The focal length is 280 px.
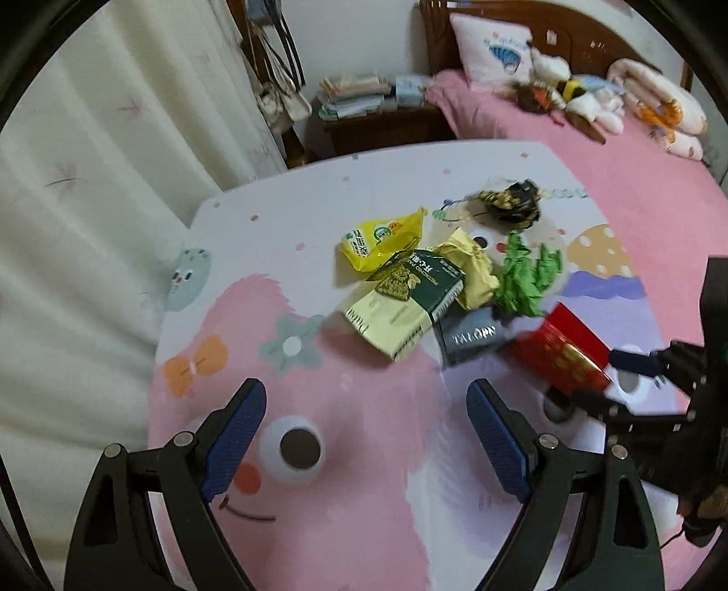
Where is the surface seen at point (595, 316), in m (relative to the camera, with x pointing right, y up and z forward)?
(0.254, -0.009, 0.226)

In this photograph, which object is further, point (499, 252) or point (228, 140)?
point (228, 140)

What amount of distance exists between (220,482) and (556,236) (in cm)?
38.2

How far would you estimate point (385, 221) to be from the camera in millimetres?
312

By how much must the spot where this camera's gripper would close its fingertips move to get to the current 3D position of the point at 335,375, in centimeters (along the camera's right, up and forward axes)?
(-2.5, -2.9, 12.7)

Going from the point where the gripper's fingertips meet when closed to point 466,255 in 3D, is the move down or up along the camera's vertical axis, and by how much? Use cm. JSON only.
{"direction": "up", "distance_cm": 8.2}

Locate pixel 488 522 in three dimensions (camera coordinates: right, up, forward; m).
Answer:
(0.109, -0.184, 0.170)

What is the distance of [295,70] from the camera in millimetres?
711

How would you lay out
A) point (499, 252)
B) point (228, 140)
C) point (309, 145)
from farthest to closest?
point (309, 145) > point (228, 140) > point (499, 252)

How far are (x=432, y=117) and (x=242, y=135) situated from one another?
67.1 centimetres

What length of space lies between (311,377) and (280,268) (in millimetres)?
142

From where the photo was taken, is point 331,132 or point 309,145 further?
point 309,145

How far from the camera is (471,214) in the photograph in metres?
0.314

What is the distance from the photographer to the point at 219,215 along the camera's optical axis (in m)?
0.413

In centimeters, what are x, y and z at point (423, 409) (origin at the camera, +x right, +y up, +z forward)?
(5.3, -8.8, 22.9)

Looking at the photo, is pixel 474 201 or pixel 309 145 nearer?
pixel 474 201

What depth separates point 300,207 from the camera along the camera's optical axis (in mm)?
375

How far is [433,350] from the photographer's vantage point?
0.823 ft

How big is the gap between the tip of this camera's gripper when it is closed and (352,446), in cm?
12.9

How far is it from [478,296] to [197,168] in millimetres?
514

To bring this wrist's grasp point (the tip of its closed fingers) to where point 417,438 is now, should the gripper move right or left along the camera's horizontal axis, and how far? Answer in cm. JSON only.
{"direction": "right", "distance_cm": 4.7}

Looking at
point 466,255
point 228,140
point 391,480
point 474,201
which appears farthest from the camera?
point 228,140

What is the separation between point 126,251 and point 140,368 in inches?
6.65

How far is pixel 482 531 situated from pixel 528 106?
109.4cm

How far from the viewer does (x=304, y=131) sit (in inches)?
43.86

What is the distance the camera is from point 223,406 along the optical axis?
0.263 m

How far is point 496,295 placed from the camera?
0.778 ft
